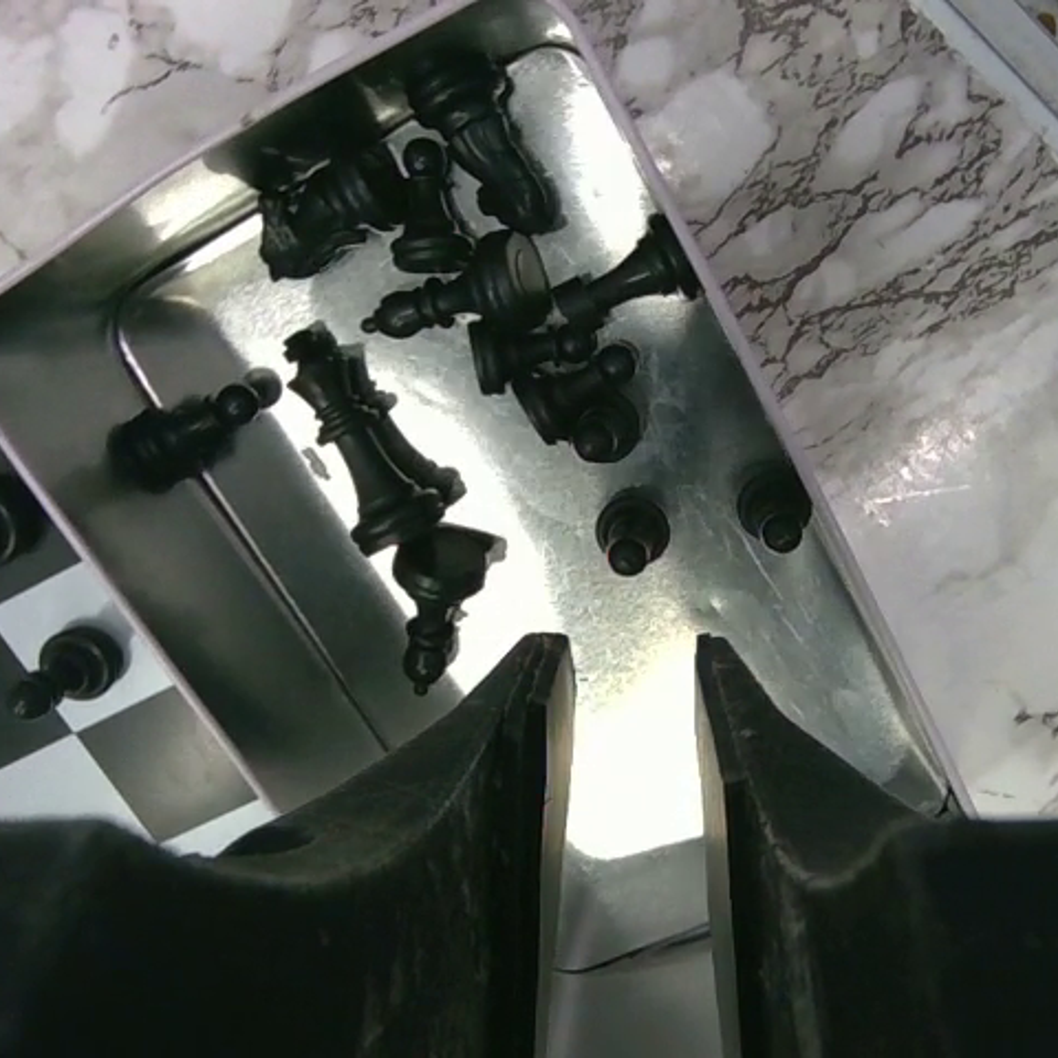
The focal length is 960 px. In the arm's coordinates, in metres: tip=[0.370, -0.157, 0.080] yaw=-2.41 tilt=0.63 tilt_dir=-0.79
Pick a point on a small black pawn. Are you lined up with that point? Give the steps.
Small black pawn: pixel (84, 660)
Where the gripper would land, going straight down: (649, 565)
Gap right in the image ≈ -0.118 m
Gap up in the image ≈ -0.018 m
Image right, in the arm's axes = (cos(yaw), sin(yaw)) = (cos(-2.41), sin(-2.41)) = (-0.744, -0.668)
Image up, in the arm's axes = (-sin(yaw), cos(yaw)) = (0.668, -0.744)
Move = gap right · image right + gap up · image up = -0.118 · (-0.744, -0.668) + (-0.018) · (0.668, -0.744) = (0.076, 0.092) m
Target = tip + move = (0.370, -0.157) + (0.076, 0.092) = (0.446, -0.065) m
Distance to move = √(0.076² + 0.092²) = 0.119 m
Lined up (within 0.02 m)? 0.119 ≥ 0.02, so no
